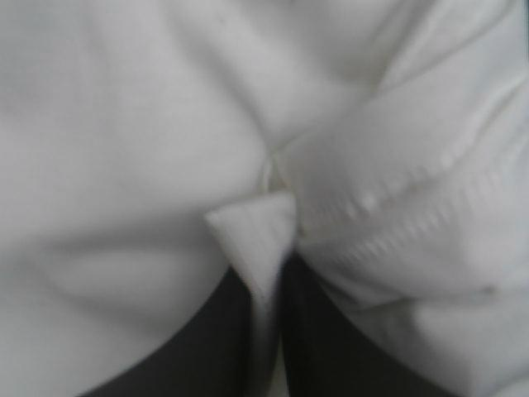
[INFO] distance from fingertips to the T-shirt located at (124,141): 2.4 inches
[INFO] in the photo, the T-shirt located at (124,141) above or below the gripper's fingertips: above
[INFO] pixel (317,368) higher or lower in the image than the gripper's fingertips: lower
